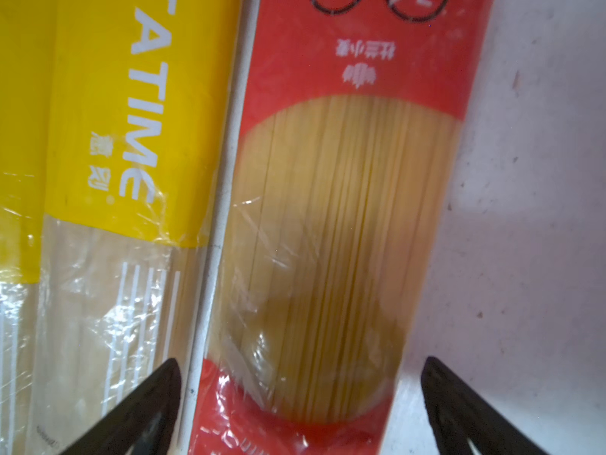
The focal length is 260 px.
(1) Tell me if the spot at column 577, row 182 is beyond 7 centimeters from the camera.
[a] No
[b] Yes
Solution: [b] Yes
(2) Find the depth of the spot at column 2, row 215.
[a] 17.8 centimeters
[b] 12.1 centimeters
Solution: [b] 12.1 centimeters
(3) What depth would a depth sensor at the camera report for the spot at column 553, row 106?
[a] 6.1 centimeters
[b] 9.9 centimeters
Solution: [b] 9.9 centimeters
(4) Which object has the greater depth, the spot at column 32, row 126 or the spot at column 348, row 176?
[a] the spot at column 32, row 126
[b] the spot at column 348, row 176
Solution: [a] the spot at column 32, row 126
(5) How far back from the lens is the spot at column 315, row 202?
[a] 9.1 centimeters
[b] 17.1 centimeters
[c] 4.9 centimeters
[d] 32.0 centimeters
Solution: [a] 9.1 centimeters
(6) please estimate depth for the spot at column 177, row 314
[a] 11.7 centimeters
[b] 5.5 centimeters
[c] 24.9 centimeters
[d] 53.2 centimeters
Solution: [a] 11.7 centimeters
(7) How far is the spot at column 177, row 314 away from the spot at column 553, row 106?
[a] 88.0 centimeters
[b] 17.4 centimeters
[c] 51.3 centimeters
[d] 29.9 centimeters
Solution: [b] 17.4 centimeters
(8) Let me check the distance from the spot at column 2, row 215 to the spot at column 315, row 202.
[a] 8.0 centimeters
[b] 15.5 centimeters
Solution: [b] 15.5 centimeters
